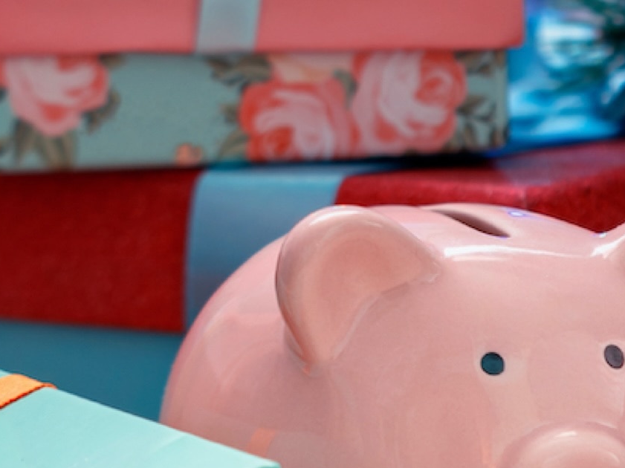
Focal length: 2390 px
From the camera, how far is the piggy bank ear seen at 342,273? 47.4 cm
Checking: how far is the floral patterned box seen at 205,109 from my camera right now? 58.6 cm
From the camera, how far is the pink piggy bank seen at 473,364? 47.5 cm
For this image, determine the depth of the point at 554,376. 47.5 cm
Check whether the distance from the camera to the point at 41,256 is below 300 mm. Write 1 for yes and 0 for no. 0
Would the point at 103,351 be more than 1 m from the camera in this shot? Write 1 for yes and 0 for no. 0
